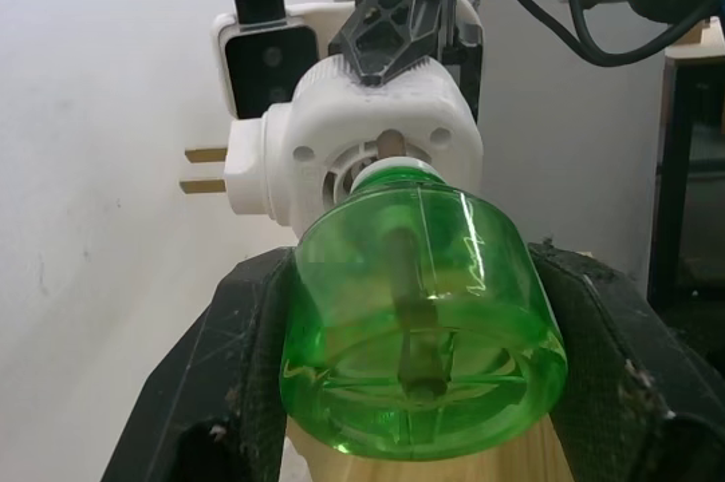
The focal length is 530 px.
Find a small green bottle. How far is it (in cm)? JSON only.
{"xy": [425, 347], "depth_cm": 7.3}
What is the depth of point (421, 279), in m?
0.072
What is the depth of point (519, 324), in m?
0.071
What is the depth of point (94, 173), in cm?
27.2
